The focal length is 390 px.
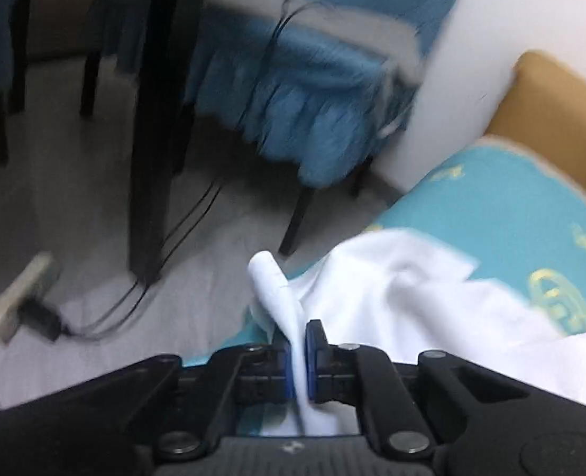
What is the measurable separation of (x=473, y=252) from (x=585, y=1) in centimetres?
78.0

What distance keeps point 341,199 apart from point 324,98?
16.94 inches

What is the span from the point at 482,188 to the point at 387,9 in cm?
65.1

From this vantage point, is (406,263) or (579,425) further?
(406,263)

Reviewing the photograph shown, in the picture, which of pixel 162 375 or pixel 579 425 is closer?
pixel 579 425

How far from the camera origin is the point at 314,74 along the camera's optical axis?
58.9 cm

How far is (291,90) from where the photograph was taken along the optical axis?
62.4cm

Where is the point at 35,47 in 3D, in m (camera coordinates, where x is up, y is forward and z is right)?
(0.627, 0.985, -0.852)

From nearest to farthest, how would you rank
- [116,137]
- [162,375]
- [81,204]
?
[162,375] < [81,204] < [116,137]

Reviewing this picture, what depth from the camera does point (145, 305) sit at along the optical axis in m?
0.62

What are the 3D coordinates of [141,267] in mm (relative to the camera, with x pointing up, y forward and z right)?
(-51, 636, -257)

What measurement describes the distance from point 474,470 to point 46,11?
55.57 inches

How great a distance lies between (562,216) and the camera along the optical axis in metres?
0.41

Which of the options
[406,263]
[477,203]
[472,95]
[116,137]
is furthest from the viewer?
[116,137]

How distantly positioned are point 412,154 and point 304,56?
1.585 ft

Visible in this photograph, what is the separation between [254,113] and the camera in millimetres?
677

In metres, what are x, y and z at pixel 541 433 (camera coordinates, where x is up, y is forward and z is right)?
(-0.034, 0.052, 0.043)

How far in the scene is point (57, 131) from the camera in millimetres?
895

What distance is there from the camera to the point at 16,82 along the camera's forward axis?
0.82 m

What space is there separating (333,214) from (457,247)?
0.68 meters

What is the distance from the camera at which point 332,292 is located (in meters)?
0.16

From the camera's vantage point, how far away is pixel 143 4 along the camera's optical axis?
2.244 feet

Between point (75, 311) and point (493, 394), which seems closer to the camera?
point (493, 394)
